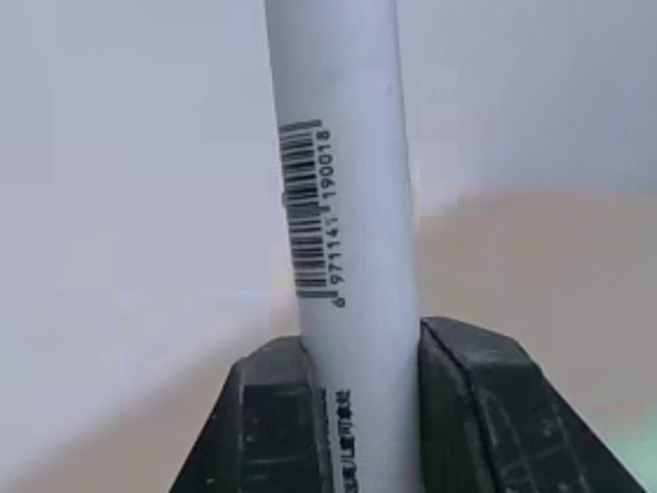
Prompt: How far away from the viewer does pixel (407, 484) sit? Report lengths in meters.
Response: 0.093m, roughly.

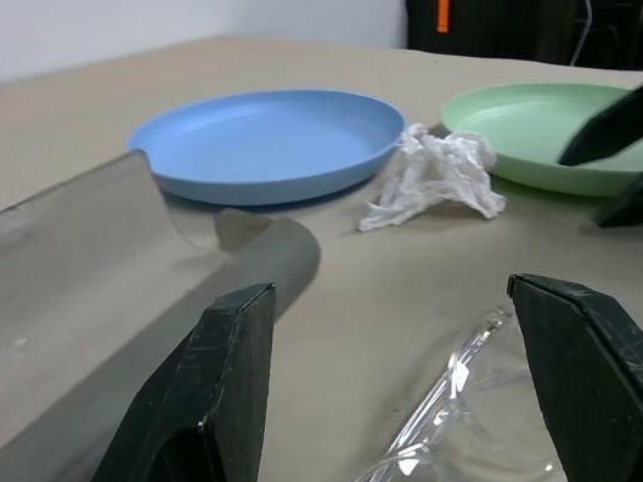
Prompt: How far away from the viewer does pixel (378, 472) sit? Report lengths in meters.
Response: 0.137m, roughly.

